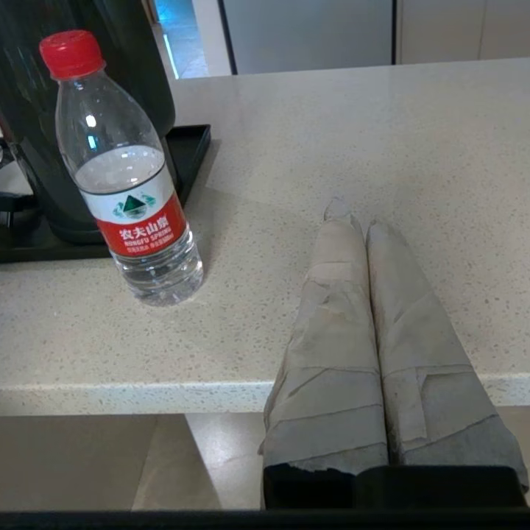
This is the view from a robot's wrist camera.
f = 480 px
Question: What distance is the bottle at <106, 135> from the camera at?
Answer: 29.2 cm

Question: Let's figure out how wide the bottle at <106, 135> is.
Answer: 6.1 cm

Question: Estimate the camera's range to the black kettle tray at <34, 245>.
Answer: 46.2 cm

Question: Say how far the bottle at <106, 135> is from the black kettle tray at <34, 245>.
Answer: 23.4 cm

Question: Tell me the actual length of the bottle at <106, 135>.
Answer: 20.2 cm

